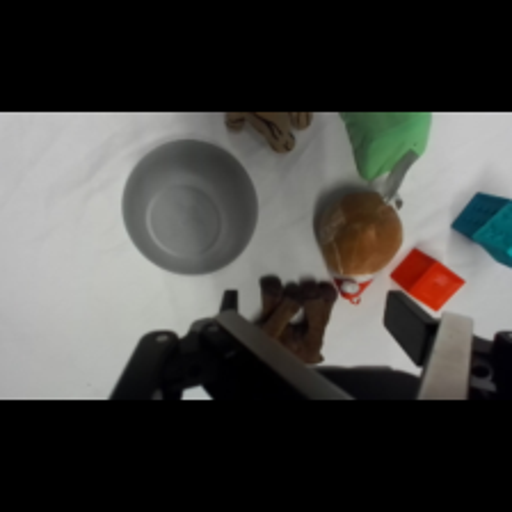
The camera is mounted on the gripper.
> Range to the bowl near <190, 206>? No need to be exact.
0.30 metres.
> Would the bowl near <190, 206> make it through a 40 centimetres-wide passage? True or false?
True.
